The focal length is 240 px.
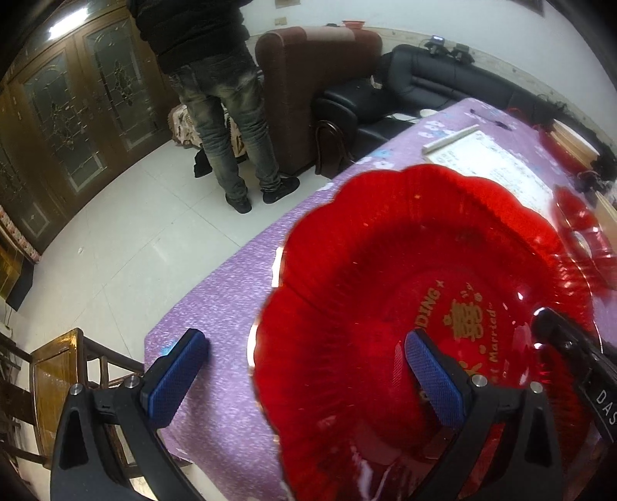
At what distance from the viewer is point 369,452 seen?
0.081 metres

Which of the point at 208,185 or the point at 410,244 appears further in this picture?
the point at 208,185

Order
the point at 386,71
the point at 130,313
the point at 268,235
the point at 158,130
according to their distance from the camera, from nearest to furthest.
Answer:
the point at 268,235 < the point at 130,313 < the point at 386,71 < the point at 158,130

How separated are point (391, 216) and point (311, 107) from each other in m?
1.245

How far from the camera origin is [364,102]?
3.215 feet

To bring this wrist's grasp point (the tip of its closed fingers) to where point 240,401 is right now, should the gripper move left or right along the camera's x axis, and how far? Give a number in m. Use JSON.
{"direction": "left", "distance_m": 0.032}

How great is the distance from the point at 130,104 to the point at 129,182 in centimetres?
88.4

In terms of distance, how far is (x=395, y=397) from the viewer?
0.096 meters

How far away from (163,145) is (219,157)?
1717 millimetres

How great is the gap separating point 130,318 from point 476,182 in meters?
1.341

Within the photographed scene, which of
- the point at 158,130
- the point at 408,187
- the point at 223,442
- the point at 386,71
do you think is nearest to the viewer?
the point at 223,442

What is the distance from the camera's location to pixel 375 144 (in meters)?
1.017

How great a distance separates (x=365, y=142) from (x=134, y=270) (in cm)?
143.3

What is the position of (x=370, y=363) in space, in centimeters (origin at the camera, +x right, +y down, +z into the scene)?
(3.2, 5.1, 10.6)

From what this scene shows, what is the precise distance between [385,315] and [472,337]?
58 mm

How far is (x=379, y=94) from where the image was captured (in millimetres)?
1045

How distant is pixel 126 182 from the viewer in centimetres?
173.0

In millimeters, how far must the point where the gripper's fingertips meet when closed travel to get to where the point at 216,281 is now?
62

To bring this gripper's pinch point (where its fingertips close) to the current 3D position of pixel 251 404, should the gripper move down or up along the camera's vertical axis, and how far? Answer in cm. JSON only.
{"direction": "down", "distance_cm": 3.6}

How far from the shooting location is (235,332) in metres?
0.122

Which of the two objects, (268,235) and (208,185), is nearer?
(268,235)

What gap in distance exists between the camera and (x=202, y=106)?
2.715 feet

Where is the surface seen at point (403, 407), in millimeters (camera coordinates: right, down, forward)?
(47, 71, 92)

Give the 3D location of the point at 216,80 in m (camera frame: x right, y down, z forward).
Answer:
(-0.356, -0.718, 0.691)

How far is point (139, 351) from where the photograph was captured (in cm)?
84.6

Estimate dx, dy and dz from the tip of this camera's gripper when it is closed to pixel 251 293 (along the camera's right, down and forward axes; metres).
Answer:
(-0.032, -0.016, 0.006)
